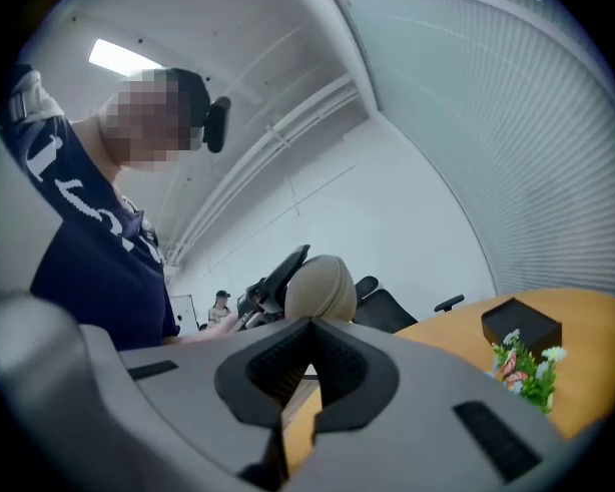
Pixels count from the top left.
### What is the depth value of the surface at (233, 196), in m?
2.129 m

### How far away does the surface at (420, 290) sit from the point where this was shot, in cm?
108.1 cm

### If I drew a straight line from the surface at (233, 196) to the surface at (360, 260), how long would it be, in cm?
199.0 cm

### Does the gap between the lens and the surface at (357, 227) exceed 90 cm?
Yes

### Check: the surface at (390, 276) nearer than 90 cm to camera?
No

